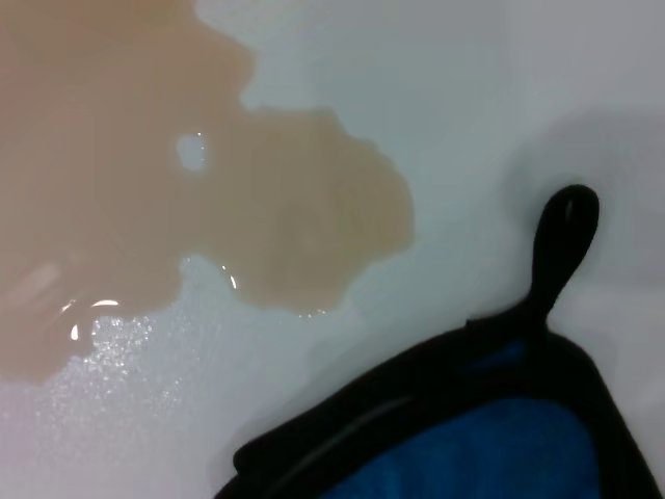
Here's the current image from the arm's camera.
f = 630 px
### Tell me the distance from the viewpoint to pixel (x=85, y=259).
0.193 meters.

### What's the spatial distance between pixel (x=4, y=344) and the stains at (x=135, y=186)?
0.062 meters.

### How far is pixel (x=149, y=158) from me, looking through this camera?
0.194 meters.

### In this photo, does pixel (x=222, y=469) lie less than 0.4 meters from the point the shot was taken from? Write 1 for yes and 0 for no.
1

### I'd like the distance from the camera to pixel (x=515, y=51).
0.200 meters.

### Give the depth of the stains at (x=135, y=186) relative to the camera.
0.194 meters.

